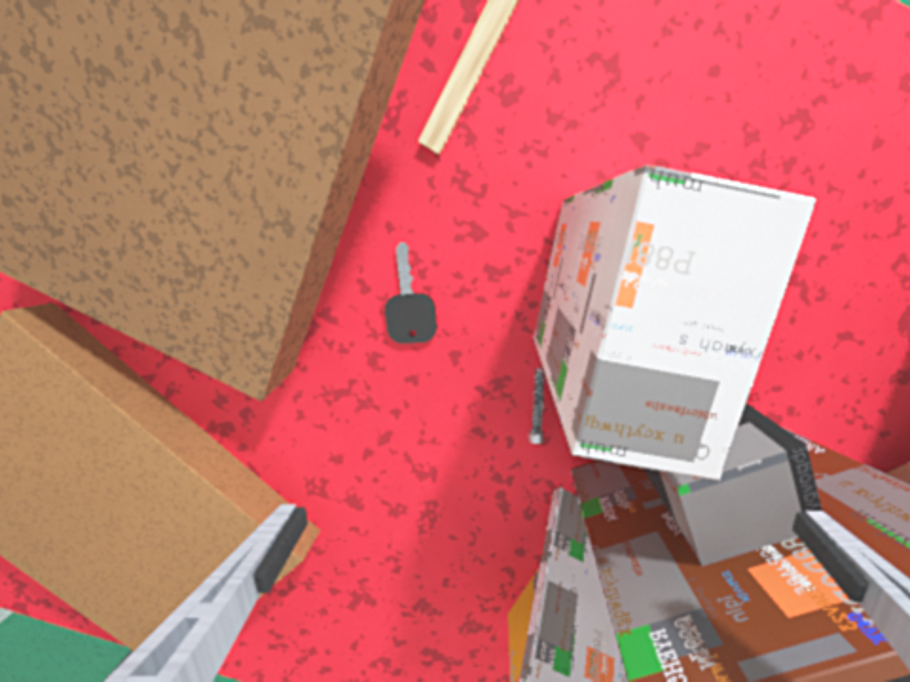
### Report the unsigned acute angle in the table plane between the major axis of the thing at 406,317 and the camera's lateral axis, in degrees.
around 85 degrees

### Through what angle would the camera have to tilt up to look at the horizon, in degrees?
around 75 degrees

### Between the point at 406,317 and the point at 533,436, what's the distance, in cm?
around 10 centimetres

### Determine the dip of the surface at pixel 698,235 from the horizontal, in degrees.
around 0 degrees

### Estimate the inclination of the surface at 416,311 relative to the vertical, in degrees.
around 90 degrees

